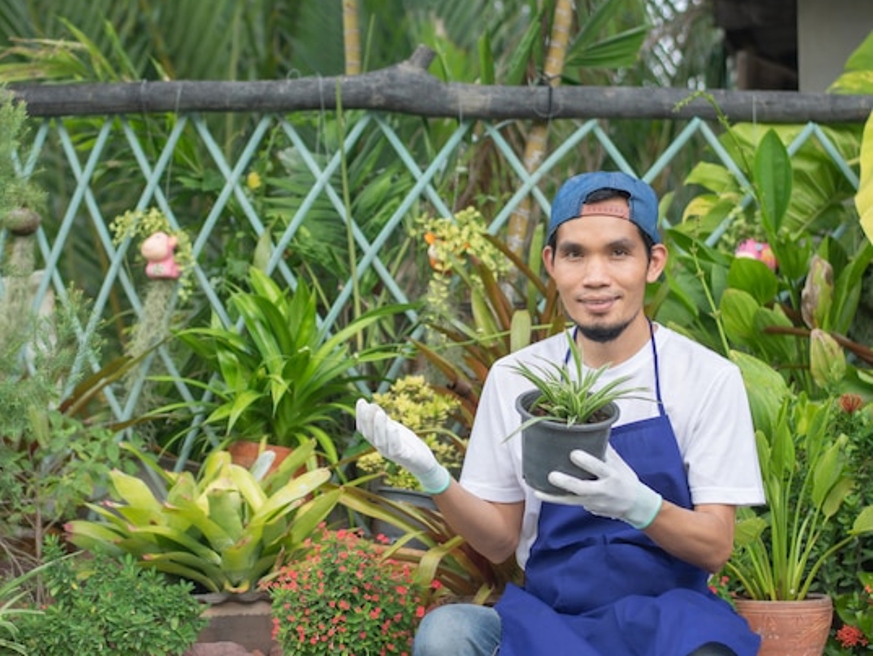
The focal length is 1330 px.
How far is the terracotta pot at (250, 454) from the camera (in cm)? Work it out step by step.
Edge pixels: (230, 456), (299, 466)
True size ~ 19.6 cm
Size in pixels = sqrt((299 - 230)**2 + (466 - 456)**2) = 70 px
Distance = focal length * true size / size in pixels = 1330 * 19.6 / 70 = 372.4 cm
